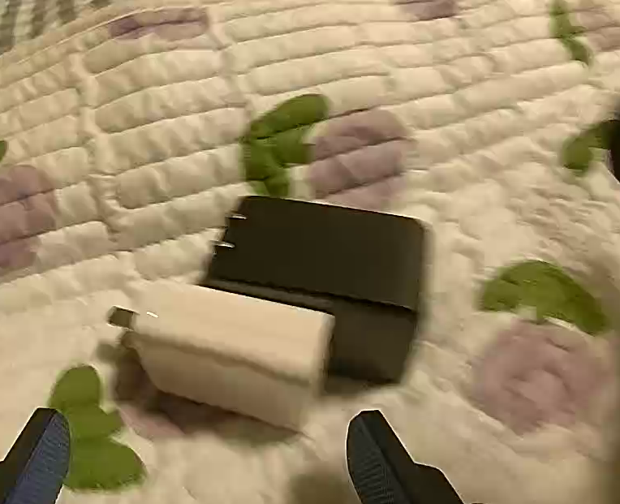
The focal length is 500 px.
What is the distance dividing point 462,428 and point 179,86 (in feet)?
0.520

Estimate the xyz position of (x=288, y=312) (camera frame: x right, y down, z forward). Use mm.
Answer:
(-6, 16, 135)

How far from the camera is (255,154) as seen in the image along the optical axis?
0.622 ft

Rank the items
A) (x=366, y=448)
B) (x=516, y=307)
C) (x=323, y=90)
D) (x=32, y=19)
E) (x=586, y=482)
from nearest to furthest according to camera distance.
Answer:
(x=366, y=448), (x=586, y=482), (x=516, y=307), (x=323, y=90), (x=32, y=19)

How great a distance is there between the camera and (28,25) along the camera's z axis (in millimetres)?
216

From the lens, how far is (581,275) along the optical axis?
0.170 m

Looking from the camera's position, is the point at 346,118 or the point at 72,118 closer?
the point at 72,118

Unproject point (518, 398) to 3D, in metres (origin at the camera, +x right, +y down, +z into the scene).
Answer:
(0.069, 0.045, 0.147)

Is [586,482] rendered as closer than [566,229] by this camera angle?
Yes

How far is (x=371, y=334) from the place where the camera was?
0.140 meters

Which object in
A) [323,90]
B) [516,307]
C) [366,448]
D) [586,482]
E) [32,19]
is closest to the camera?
[366,448]

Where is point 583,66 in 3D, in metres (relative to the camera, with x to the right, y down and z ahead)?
(0.155, -0.101, 0.232)

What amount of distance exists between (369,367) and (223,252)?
0.186 ft

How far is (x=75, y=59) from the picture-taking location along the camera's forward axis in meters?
0.180

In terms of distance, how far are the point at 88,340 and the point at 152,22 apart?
132 millimetres

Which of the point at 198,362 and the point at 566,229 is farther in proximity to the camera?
the point at 566,229

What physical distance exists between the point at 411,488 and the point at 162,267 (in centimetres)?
12.2

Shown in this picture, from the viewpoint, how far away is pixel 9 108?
0.174 meters

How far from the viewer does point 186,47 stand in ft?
0.617

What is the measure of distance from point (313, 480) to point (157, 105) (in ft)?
0.472

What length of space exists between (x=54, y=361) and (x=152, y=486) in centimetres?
5.7

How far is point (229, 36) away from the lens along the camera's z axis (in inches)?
7.69

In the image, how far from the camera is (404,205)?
8.09 inches
